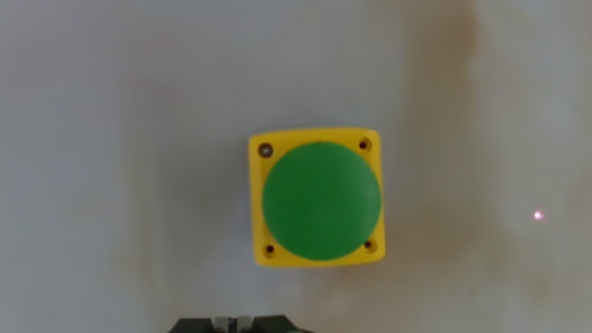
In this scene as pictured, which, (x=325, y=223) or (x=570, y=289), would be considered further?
(x=570, y=289)

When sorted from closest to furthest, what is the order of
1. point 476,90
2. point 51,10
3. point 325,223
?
point 325,223, point 51,10, point 476,90

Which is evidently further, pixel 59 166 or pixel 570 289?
pixel 570 289

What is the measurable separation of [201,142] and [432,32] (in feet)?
0.51

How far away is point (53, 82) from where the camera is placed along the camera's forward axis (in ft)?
1.37

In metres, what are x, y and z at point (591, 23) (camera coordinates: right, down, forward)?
(0.178, -0.087, 0.450)

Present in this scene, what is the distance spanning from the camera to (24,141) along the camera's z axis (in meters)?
0.42

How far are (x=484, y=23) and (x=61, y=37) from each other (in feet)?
0.83

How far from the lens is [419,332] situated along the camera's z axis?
454 millimetres

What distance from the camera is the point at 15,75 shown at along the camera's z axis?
414mm

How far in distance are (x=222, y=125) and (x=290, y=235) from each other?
0.327 feet

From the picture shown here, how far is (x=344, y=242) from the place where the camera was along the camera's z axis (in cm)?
36.4

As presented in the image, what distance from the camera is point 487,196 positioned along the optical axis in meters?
0.45

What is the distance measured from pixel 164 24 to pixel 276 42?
67 millimetres

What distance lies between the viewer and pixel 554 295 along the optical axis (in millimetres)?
462

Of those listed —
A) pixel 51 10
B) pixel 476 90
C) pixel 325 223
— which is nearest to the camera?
pixel 325 223

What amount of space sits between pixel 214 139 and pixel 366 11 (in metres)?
0.12

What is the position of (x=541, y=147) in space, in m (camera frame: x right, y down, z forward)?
(0.149, -0.012, 0.453)

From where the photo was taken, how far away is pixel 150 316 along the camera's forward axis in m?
0.43

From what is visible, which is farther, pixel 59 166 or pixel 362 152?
pixel 59 166

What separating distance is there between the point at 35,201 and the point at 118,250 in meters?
0.06

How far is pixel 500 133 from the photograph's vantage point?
45.0 centimetres

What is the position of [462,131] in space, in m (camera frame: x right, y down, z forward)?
(0.101, -0.021, 0.447)
